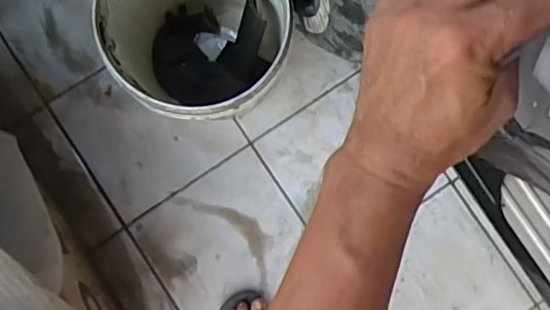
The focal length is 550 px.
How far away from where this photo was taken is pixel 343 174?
306 mm

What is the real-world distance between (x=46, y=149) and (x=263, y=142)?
461mm

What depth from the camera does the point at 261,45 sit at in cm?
106.8

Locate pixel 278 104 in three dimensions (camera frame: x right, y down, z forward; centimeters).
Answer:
(1.0, -11.3, 122.2)

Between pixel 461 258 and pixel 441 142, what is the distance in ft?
3.229

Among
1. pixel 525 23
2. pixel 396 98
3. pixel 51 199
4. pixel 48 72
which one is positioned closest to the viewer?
pixel 525 23

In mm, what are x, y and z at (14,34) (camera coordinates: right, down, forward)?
(-595, -276, 1289)

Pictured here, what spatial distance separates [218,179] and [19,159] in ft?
1.314

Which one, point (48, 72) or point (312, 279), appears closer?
point (312, 279)

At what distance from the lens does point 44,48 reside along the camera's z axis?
4.193 feet

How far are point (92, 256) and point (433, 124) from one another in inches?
40.55

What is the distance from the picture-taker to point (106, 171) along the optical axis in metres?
1.222

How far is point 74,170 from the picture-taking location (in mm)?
1196

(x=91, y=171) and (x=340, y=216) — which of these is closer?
(x=340, y=216)

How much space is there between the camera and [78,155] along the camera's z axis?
4.006 feet

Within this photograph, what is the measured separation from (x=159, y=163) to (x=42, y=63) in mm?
355

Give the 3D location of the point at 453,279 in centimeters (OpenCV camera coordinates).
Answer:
(38.4, 26.5, 117.7)

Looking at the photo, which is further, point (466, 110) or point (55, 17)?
point (55, 17)

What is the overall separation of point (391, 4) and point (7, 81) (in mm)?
1140

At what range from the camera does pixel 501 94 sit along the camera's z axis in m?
0.276

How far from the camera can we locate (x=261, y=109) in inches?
47.78

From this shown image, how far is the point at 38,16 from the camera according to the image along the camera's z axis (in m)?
1.292

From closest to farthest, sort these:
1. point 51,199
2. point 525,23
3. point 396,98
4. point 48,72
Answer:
point 525,23
point 396,98
point 51,199
point 48,72
